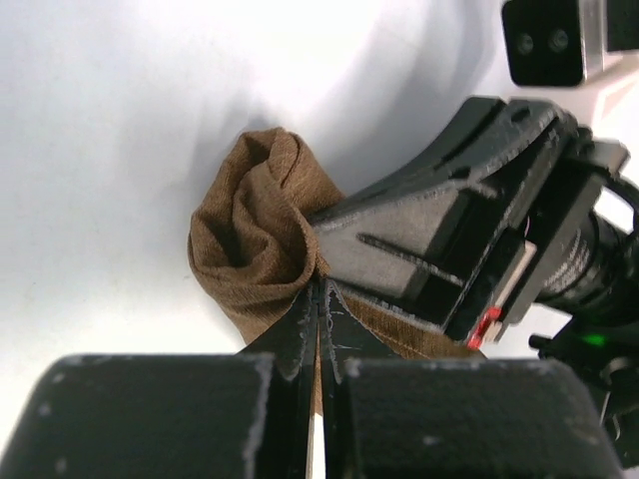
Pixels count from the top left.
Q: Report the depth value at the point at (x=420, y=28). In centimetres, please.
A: 19.1 centimetres
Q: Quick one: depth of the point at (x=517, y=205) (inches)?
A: 5.8 inches
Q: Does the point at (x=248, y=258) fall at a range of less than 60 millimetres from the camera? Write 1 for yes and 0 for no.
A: 0
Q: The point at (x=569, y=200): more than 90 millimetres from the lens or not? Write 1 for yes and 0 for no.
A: 1
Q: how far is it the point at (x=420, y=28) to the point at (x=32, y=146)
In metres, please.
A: 0.173 metres
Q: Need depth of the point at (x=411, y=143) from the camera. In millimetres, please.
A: 207 millimetres
